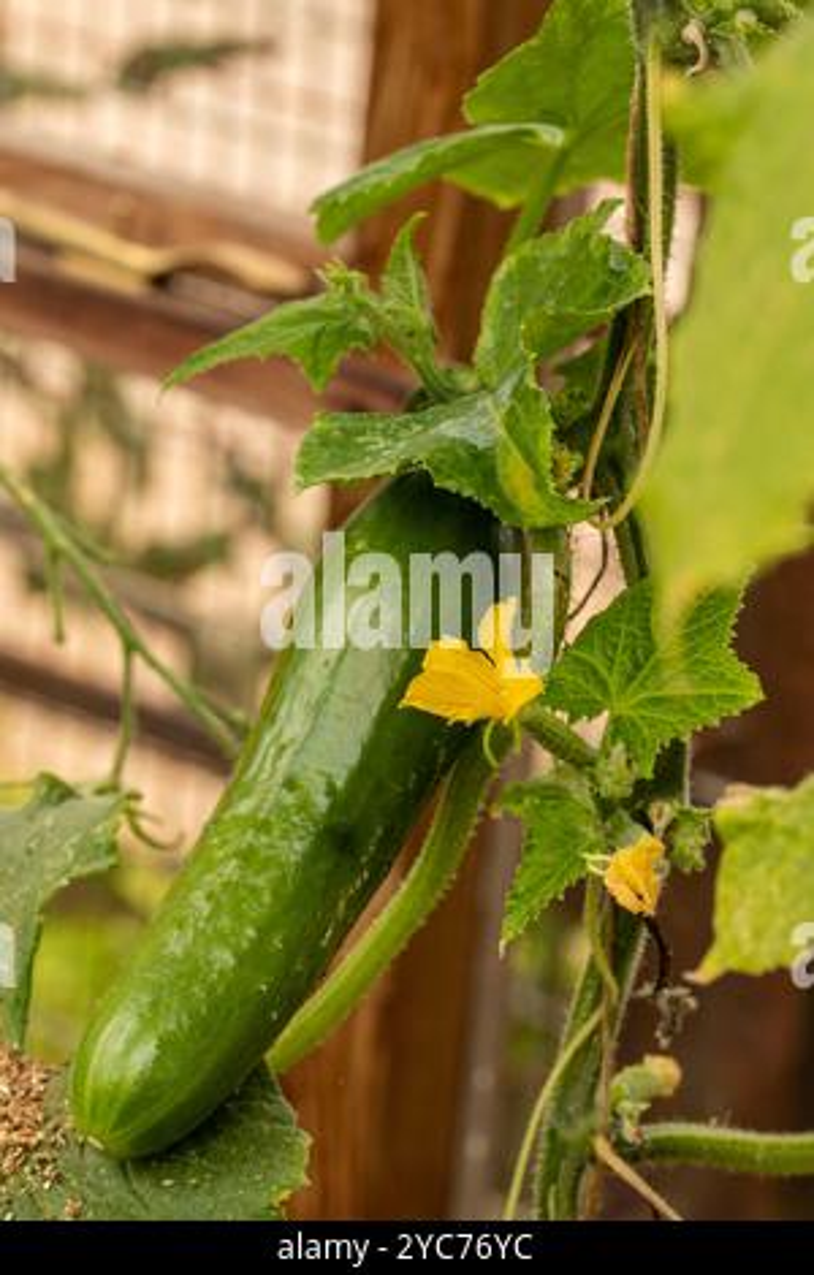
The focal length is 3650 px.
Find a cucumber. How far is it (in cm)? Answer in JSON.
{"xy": [278, 858], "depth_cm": 100.5}
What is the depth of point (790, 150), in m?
0.626
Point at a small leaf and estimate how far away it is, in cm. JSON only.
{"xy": [451, 451], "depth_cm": 96.8}
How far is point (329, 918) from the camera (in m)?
1.010
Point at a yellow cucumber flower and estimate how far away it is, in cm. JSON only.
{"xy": [476, 674], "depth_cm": 94.0}
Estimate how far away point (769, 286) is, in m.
0.628
